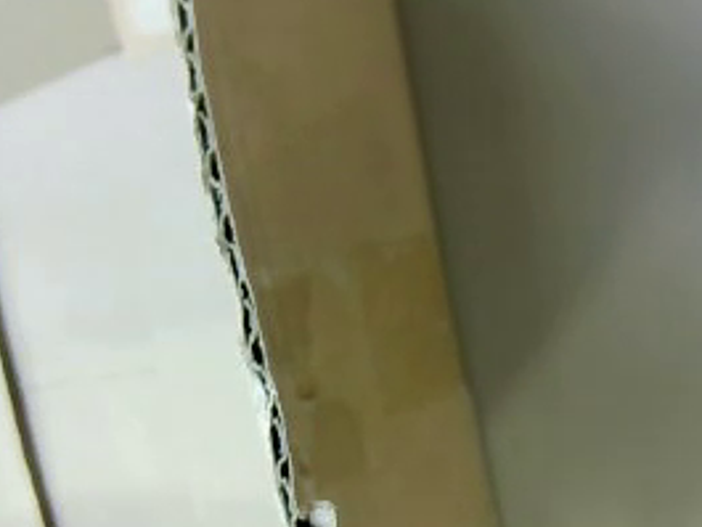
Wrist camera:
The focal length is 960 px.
further back: the point at <528, 33> or the point at <22, 56>: The point at <22, 56>.
further back: the point at <380, 234> or the point at <83, 380>: The point at <83, 380>.
the point at <581, 165> distance from viewpoint: 277 millimetres.
camera range to the point at <517, 178>: 288 millimetres.
